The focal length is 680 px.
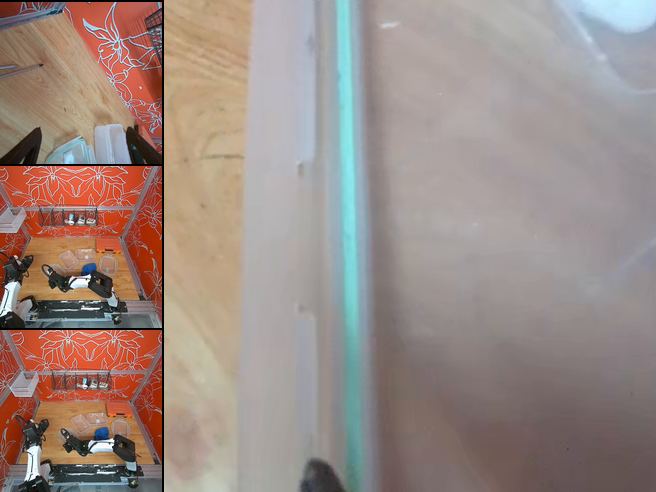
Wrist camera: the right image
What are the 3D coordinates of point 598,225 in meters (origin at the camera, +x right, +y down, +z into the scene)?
(0.038, -0.006, 0.165)

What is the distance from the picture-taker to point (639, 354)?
0.161 meters

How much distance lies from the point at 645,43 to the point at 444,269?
0.066 meters

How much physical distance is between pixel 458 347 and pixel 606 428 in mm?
30

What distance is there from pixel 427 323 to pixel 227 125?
0.070 metres

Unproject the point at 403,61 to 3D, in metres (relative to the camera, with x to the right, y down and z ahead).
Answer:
(-0.002, -0.044, 0.175)

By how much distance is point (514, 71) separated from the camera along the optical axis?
0.565 feet

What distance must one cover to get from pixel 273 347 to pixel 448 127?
6.4cm

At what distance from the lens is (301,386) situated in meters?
0.163

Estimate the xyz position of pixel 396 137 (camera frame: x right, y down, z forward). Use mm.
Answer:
(-4, -25, 171)

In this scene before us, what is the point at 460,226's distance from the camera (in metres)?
0.167

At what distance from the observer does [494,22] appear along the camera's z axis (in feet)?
0.573

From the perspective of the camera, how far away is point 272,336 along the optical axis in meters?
0.164

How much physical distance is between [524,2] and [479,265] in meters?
0.062

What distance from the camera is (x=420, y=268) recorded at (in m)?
0.165

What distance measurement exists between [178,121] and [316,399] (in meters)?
0.078

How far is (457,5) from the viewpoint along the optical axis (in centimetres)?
17.7

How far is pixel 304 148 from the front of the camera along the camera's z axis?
17.4cm
